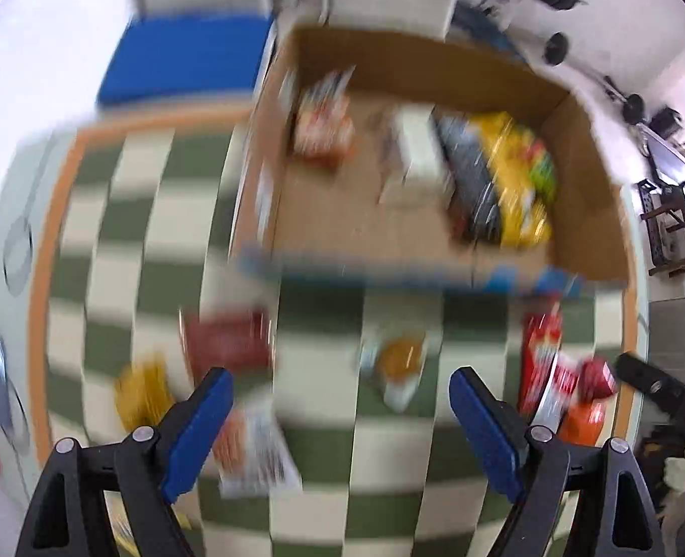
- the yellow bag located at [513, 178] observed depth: 278 millimetres
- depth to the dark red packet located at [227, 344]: 268 millimetres
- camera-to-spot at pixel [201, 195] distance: 298 millimetres
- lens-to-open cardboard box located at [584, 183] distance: 263 millimetres
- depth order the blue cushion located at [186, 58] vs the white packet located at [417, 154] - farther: The blue cushion
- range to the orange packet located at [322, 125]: 271 millimetres
